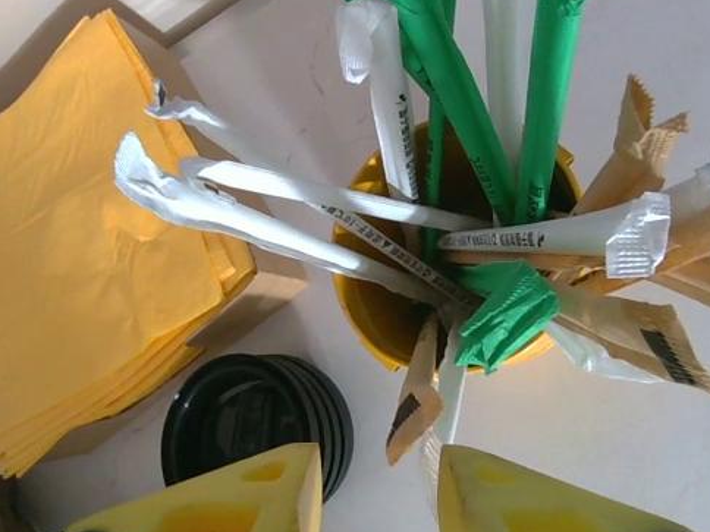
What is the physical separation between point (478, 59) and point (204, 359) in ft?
0.796

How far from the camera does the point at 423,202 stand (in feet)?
0.761

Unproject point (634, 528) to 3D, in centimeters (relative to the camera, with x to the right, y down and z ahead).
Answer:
(3.2, 3.0, 6.4)

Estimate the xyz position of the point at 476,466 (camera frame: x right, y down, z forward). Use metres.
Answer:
(0.017, 0.029, 0.081)

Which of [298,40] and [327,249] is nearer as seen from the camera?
[327,249]

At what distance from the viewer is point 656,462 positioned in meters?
0.270

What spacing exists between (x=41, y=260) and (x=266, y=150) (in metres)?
0.156

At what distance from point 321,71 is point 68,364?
237mm

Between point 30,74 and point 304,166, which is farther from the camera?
point 30,74

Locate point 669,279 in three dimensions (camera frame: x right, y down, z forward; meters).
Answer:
(0.072, 0.003, 0.129)

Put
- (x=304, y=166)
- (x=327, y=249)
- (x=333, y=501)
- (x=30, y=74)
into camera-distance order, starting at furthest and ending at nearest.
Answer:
1. (x=30, y=74)
2. (x=304, y=166)
3. (x=333, y=501)
4. (x=327, y=249)

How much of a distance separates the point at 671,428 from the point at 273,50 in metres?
0.323

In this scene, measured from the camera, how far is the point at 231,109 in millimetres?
390

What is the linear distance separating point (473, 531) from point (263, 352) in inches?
11.85

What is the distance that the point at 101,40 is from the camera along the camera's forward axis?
35.6 cm

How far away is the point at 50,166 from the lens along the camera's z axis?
0.370 m

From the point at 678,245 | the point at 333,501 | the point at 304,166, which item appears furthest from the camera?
the point at 304,166

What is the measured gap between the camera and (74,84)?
36.5 centimetres

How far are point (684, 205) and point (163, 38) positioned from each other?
0.407 m

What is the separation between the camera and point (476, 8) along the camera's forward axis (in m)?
0.334

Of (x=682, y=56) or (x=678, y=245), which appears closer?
(x=678, y=245)

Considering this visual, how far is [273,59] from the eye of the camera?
0.384 m

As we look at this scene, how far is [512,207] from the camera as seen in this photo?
0.693 ft
